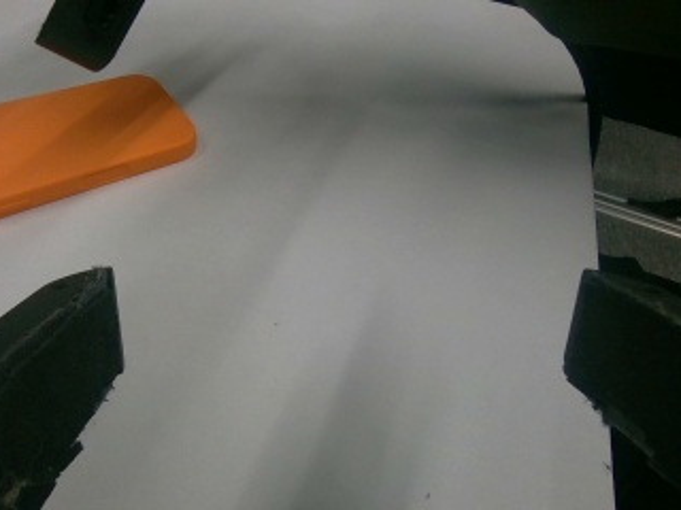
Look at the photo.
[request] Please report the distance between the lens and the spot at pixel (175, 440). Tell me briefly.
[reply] The spot at pixel (175, 440) lies at roughly 15.0 centimeters from the camera.
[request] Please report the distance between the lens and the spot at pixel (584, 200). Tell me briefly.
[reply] The spot at pixel (584, 200) lies at roughly 26.9 centimeters from the camera.
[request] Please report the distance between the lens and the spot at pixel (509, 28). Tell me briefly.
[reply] The spot at pixel (509, 28) lies at roughly 40.5 centimeters from the camera.
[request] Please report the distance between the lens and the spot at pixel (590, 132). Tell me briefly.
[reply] The spot at pixel (590, 132) lies at roughly 33.2 centimeters from the camera.
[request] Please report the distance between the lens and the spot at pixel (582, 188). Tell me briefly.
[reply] The spot at pixel (582, 188) lies at roughly 27.6 centimeters from the camera.
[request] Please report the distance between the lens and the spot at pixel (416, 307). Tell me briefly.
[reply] The spot at pixel (416, 307) lies at roughly 20.3 centimeters from the camera.
